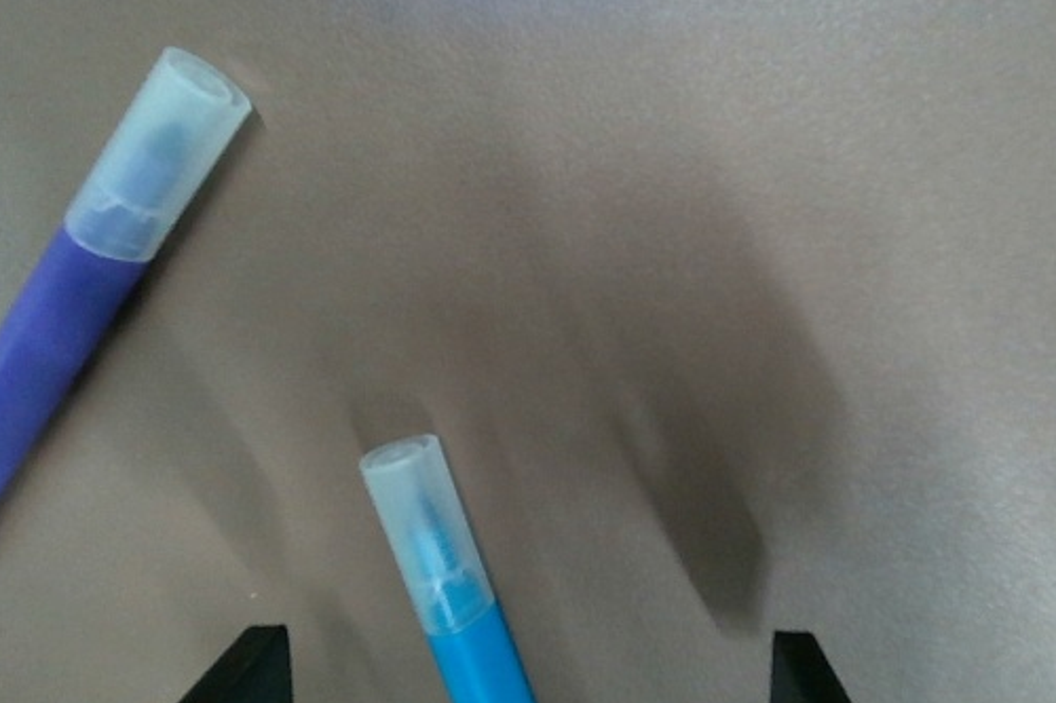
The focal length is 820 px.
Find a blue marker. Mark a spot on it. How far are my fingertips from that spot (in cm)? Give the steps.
Where the fingertips would meet: pixel (540, 651), depth ≈ 16.4 cm
Blue marker: pixel (484, 691), depth ≈ 16.1 cm
Ahead = object depth - fingertip depth = 16.1 - 16.4 = -0.3 cm
Right of the fingertips ≈ -1.1 cm
Down from the fingertips ≈ 0.7 cm
Straight-line distance = √(ahead² + right² + down²) = √((-0.3)² + (-1.1)² + 0.7²) = 1.3 cm
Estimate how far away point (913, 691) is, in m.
0.160
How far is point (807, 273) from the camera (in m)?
0.140
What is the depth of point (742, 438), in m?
0.150
